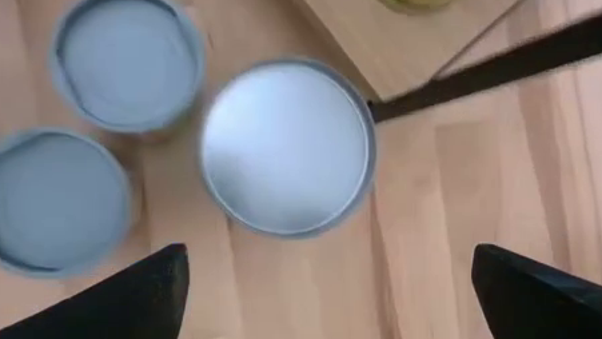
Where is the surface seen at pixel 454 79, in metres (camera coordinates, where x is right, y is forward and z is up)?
(0.055, 0.155, 0.032)

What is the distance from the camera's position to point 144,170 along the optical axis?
236 mm

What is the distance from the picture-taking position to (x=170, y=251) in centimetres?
9.8

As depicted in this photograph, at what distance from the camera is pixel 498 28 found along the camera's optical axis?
0.950ft

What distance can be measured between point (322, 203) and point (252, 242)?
10.4 centimetres

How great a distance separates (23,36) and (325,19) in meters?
0.160

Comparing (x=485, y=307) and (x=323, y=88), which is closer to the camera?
(x=485, y=307)

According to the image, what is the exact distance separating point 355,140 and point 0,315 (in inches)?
8.06

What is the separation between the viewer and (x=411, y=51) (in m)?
0.222

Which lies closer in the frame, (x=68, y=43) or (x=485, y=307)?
(x=485, y=307)

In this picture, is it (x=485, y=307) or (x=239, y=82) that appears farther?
(x=239, y=82)

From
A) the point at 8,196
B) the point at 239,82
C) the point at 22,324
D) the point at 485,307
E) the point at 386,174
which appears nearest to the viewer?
the point at 22,324

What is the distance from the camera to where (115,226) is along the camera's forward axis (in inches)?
7.02

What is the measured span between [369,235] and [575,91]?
18.2 centimetres

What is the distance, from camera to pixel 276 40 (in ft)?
0.848

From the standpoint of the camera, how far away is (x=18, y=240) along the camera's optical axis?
172 mm

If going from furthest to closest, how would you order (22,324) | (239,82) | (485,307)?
(239,82)
(485,307)
(22,324)

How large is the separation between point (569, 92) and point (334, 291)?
213mm

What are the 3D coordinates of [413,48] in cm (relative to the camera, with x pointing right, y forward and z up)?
(5.7, 22.2, 6.1)

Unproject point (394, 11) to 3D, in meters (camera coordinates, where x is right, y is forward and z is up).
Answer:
(0.047, 0.221, 0.080)

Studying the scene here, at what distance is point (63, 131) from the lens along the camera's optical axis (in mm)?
175

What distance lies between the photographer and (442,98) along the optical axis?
168 mm

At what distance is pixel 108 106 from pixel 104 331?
138 millimetres
